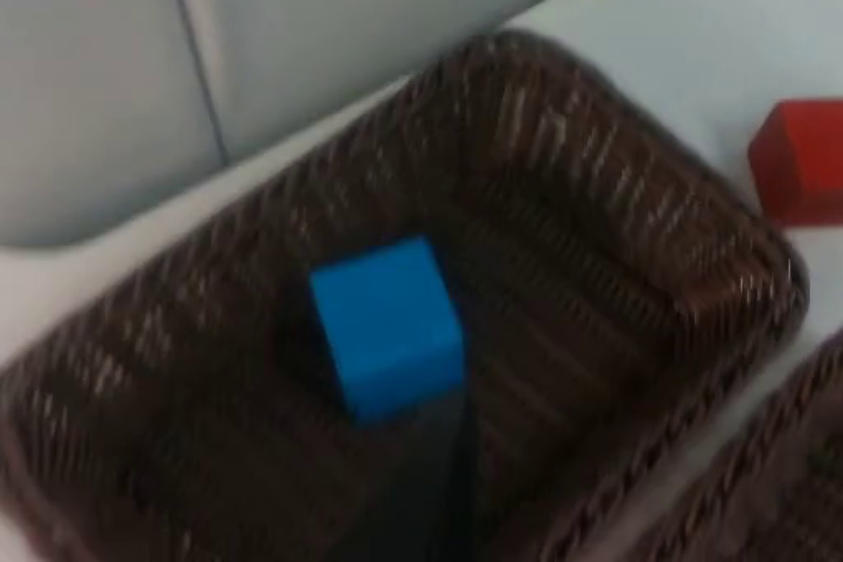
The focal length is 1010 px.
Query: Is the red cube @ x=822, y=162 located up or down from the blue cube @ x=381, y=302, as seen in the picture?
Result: up
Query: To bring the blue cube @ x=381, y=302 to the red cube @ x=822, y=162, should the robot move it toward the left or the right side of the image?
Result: right
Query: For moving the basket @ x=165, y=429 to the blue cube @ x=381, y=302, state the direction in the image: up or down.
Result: up
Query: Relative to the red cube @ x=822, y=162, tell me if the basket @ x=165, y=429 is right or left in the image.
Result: left
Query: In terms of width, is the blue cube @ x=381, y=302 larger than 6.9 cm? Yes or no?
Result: No.
